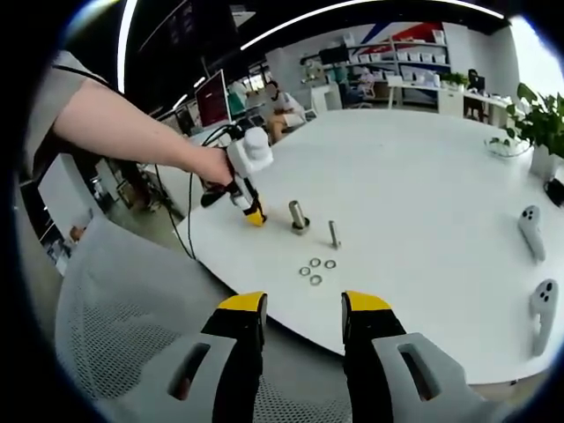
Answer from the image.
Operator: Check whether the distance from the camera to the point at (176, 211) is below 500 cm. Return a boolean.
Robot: true
